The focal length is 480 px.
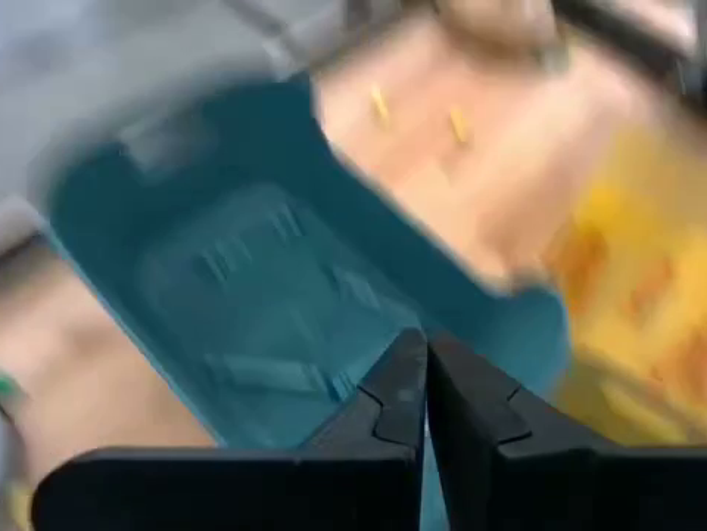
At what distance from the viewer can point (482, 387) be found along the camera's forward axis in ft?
0.240

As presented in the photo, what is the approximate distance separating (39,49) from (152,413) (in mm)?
1875

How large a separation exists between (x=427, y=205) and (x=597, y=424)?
227mm

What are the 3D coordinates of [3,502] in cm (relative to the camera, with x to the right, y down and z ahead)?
(-19.8, 13.4, 28.0)

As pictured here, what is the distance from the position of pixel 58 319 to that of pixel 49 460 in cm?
9.6

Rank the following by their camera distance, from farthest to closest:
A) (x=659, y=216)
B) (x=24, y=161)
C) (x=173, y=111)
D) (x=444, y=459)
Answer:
(x=24, y=161)
(x=659, y=216)
(x=173, y=111)
(x=444, y=459)

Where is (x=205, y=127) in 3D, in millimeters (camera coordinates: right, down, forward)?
(-101, -95, 336)

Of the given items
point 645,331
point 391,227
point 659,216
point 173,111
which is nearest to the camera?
point 173,111

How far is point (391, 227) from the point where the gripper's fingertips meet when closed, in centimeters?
25.0

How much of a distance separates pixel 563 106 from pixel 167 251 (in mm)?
453

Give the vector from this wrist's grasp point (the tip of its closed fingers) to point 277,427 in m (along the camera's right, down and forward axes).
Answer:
(-0.067, 0.087, 0.210)

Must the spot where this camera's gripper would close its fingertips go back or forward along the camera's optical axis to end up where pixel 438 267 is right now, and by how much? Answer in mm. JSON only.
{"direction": "forward", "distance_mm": 233}

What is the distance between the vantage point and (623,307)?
15.91 inches

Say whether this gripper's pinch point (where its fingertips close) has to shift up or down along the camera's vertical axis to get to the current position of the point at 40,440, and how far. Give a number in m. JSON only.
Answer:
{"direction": "down", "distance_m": 0.089}

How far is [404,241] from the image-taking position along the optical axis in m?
0.351

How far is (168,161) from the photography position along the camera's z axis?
330 mm

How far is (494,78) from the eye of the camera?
54.6 centimetres

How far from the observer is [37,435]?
307mm

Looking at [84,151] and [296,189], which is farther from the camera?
[296,189]

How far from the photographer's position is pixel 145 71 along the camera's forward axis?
1.710 metres

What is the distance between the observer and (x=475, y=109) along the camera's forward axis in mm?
514

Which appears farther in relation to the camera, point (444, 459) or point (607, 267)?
point (607, 267)

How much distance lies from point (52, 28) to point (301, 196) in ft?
6.184

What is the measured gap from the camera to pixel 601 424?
1.090 feet

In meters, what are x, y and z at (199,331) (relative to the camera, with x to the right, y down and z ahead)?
(-0.109, 0.047, 0.345)

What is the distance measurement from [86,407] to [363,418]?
0.318 m

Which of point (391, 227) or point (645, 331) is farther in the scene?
point (645, 331)
